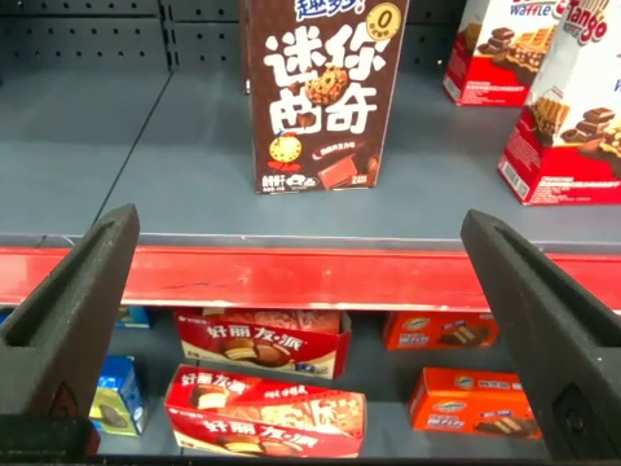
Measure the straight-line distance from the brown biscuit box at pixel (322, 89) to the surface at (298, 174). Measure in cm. 6.2
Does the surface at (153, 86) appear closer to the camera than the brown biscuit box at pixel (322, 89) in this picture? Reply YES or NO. NO
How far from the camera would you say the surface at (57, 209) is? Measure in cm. 28.0
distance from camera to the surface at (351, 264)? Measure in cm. 26.7
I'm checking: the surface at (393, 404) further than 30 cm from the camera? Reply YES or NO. YES
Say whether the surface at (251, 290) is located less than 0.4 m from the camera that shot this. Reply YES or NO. YES
